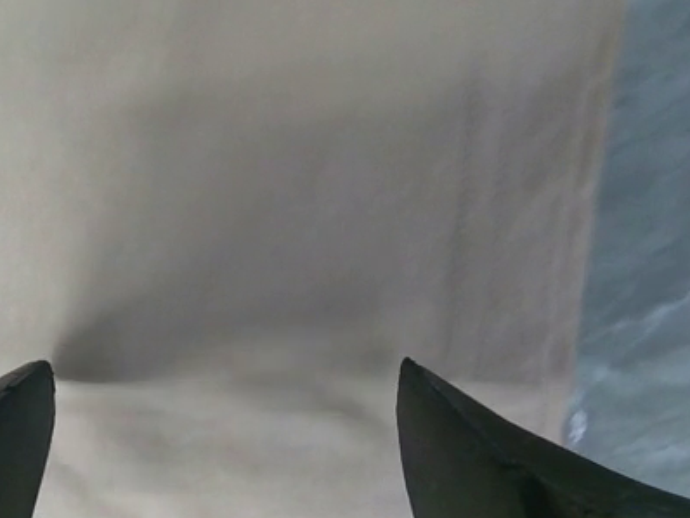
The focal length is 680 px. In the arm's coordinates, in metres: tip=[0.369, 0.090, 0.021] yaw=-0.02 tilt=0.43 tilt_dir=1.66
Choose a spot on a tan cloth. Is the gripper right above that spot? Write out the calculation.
Tan cloth: pixel (234, 149)
Going straight down, the gripper lands at: (225, 358)
Gap right in the picture ≈ 0.002 m
Gap up in the picture ≈ 0.048 m
Picture right, in the arm's axes = (cos(yaw), sin(yaw)) = (cos(-0.02), sin(-0.02)) = (1.000, -0.020)
Picture up, in the arm's axes = (-sin(yaw), cos(yaw)) = (0.020, 1.000)
Move = gap right × picture right + gap up × picture up = 0.002 × (1.000, -0.020) + 0.048 × (0.020, 1.000) = (0.003, 0.048) m
New position = tip + move = (0.369, 0.090) + (0.003, 0.048) = (0.372, 0.138) m
Length of the move = √(0.003² + 0.048²) = 0.048 m
Lined up (within 0.02 m)? 0.048 ≥ 0.02, so no
